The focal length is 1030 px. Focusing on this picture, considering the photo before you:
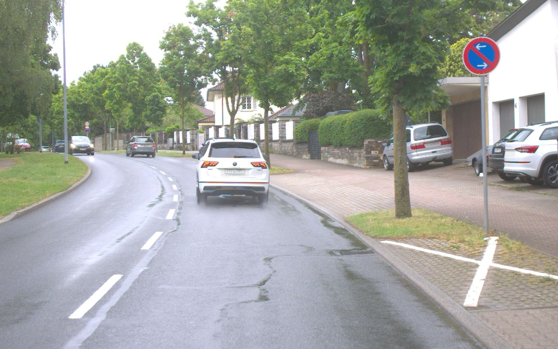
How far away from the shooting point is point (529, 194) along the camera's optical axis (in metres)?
23.7

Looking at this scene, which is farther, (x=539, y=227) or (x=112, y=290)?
(x=539, y=227)

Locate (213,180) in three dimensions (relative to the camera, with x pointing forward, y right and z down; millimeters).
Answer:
(24930, -1596, 159)

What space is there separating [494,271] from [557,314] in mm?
2826

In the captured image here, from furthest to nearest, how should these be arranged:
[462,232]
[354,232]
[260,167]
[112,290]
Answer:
[260,167] > [354,232] > [462,232] > [112,290]

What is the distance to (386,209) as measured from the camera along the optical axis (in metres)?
21.0

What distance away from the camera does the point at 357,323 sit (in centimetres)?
889

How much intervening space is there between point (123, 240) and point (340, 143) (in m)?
36.7

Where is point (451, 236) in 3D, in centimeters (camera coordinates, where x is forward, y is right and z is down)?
(1568, 264, 94)

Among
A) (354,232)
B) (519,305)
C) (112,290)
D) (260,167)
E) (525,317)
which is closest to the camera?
(525,317)

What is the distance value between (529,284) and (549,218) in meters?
7.61

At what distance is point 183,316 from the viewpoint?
9.10 m

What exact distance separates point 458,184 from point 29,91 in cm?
5556

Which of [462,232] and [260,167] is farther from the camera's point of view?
[260,167]

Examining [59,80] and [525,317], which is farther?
[59,80]

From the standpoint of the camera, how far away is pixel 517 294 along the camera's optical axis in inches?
398

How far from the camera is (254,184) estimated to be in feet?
82.3

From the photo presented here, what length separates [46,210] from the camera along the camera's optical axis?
72.3 feet

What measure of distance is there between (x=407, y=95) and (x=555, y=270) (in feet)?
25.6

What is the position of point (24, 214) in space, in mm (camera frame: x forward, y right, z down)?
(20982, -5188, 814)

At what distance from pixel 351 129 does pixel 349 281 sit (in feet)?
123

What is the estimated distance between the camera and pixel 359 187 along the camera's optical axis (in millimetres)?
29345

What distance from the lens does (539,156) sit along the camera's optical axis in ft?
84.8
